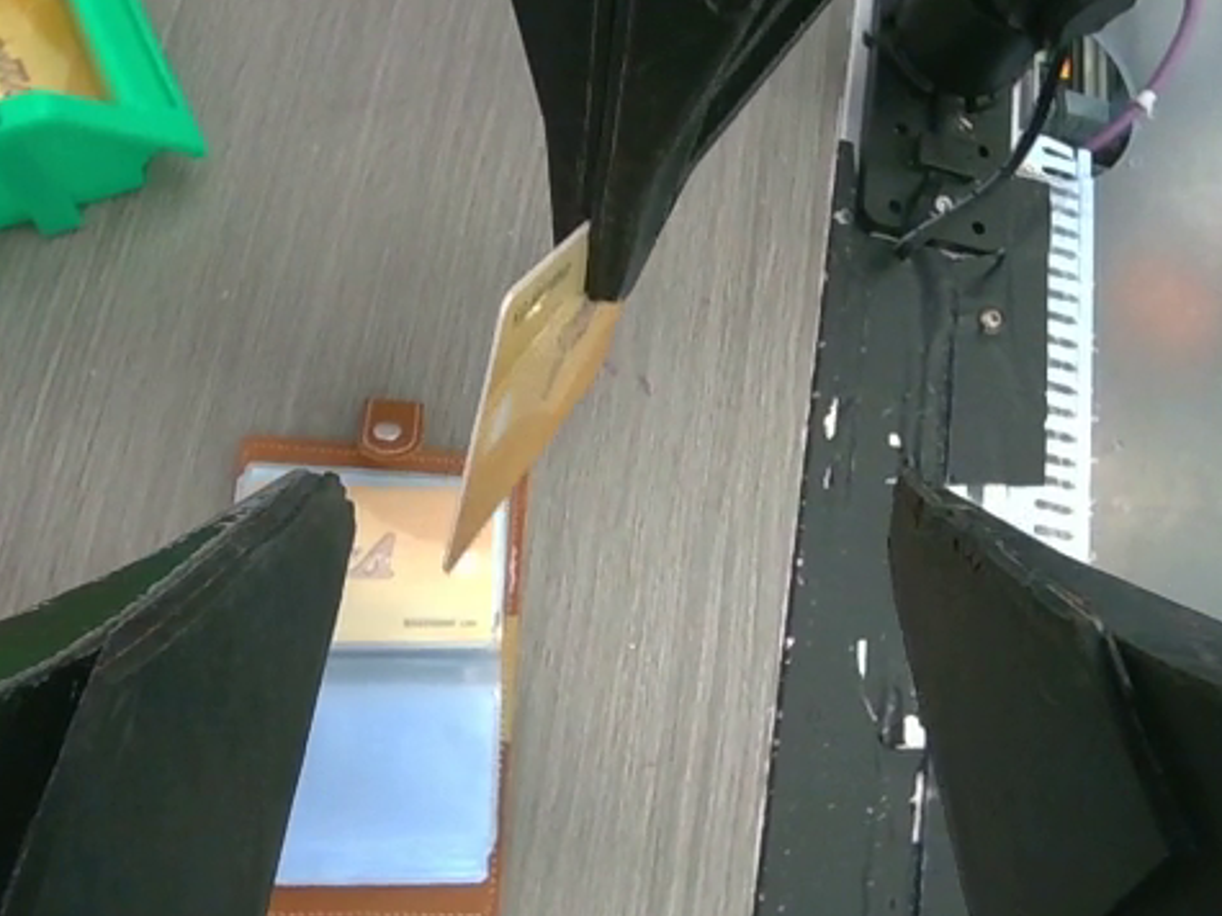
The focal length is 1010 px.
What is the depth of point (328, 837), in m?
0.325
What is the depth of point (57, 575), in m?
0.338
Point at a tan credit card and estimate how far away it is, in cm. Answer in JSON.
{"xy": [551, 338], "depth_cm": 17.5}
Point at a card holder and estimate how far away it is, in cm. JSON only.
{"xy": [392, 845], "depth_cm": 32.8}
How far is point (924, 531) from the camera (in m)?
0.123
